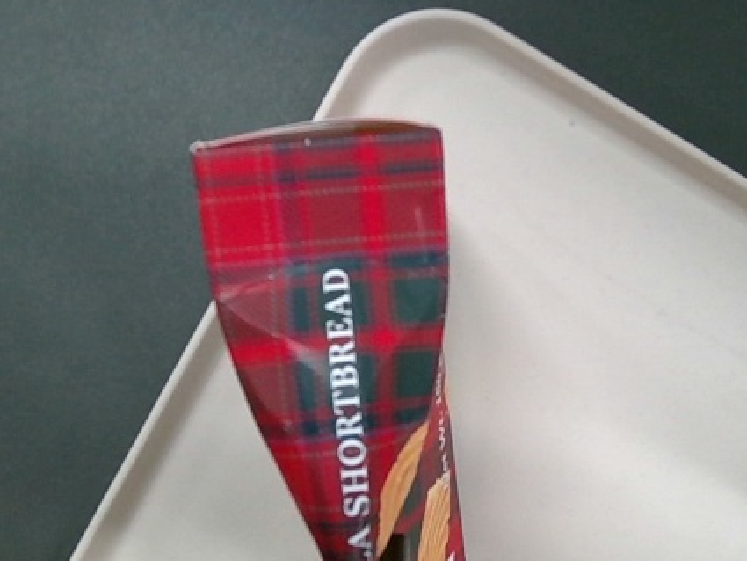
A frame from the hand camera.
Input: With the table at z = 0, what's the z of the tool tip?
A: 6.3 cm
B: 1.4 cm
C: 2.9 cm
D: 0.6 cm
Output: A
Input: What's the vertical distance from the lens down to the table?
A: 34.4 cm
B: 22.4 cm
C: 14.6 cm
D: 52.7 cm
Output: B
